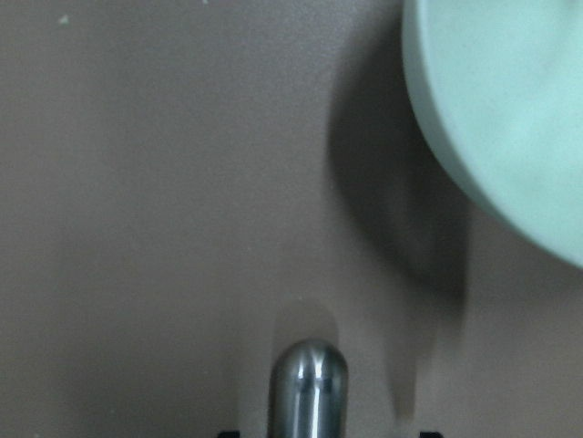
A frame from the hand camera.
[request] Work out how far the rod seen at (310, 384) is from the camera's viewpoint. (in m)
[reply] Roughly 0.138 metres.
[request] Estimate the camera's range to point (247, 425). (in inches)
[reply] Somewhere near 6.2 inches.
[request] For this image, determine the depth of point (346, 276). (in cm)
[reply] Estimated at 15.6 centimetres.
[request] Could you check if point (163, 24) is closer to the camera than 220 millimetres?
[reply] yes
